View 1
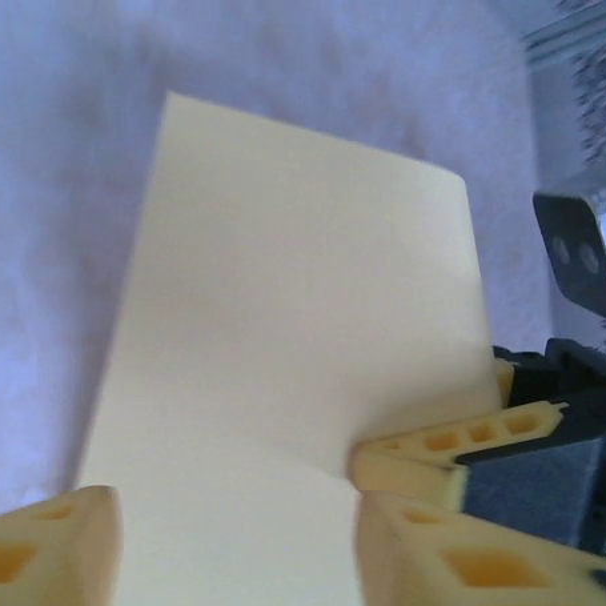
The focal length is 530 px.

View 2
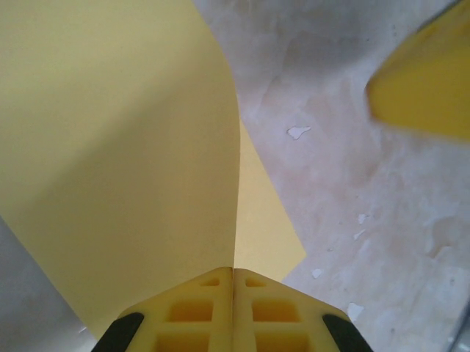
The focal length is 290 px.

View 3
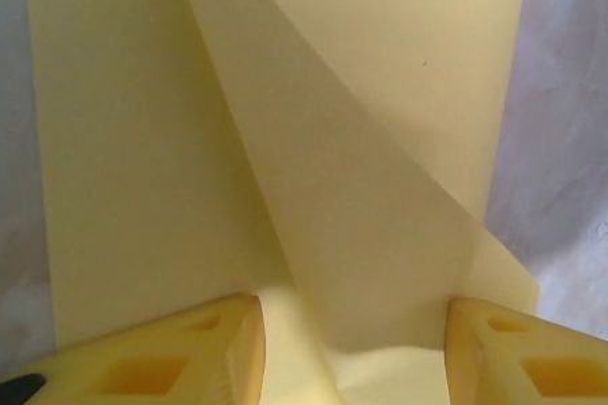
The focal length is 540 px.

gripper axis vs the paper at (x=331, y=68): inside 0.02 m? No.
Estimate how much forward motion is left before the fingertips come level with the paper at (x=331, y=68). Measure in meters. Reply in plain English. I'd say 0.017 m.
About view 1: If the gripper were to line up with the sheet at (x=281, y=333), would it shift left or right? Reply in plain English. That's right.
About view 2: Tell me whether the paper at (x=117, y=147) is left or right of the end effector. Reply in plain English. The answer is left.
